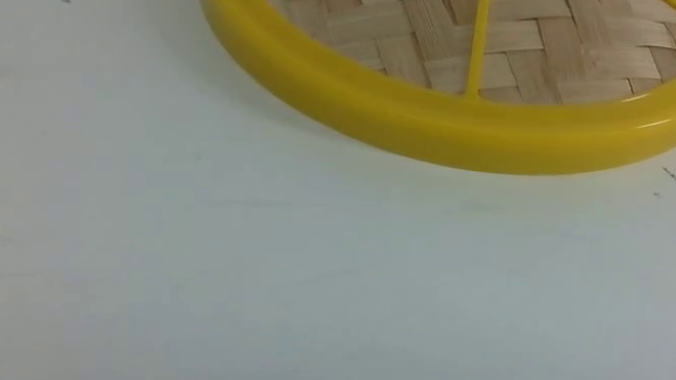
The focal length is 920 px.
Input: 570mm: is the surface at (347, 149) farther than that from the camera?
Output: No
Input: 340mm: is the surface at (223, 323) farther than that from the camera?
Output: No
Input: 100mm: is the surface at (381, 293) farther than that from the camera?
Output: Yes
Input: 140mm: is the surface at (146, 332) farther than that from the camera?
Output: Yes
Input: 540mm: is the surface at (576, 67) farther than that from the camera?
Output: No
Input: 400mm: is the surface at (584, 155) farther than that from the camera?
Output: No
